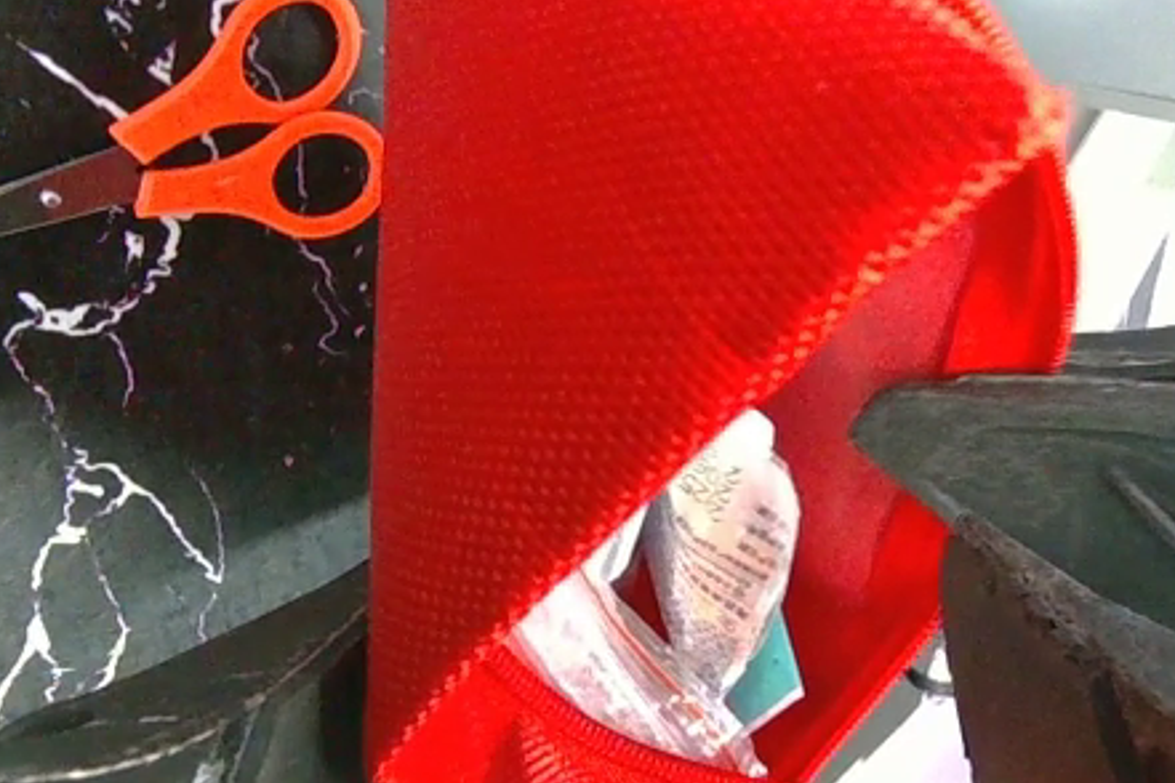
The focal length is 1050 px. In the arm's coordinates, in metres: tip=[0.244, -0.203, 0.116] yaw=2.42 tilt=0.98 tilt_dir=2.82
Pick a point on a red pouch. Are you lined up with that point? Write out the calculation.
Red pouch: pixel (726, 147)
Going straight down, the gripper lands at: (300, 333)
Gap right in the image ≈ -0.039 m (measured in the arm's xy plane; from this camera angle, the point appears right of the landing spot)
Gap up in the image ≈ 0.072 m
Image right, in the arm's axes = (cos(yaw), sin(yaw)) = (cos(2.42), sin(2.42)) = (-0.751, 0.661)
Image up, in the arm's axes = (-sin(yaw), cos(yaw)) = (-0.661, -0.751)
Move = gap right × image right + gap up × image up = -0.039 × (-0.751, 0.661) + 0.072 × (-0.661, -0.751) = (-0.018, -0.080) m
New position = tip + move = (0.244, -0.203) + (-0.018, -0.080) = (0.226, -0.283) m
Length of the move = √((-0.018)² + (-0.080)²) = 0.082 m
Lined up (within 0.02 m)? 0.082 ≥ 0.02, so no
